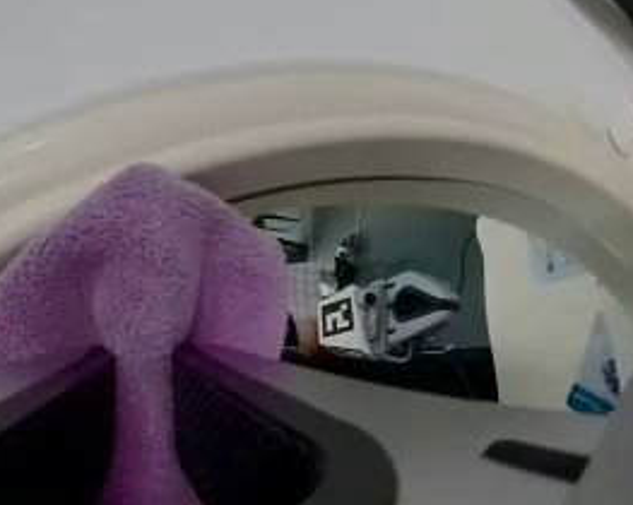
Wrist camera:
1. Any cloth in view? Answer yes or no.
Yes
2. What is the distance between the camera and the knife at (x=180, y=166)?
This image doesn't seem to have a knife in it.
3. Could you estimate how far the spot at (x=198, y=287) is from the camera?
10.8 cm
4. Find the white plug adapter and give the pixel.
I don't see any white plug adapter in this image.
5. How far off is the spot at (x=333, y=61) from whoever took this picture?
15.8 cm
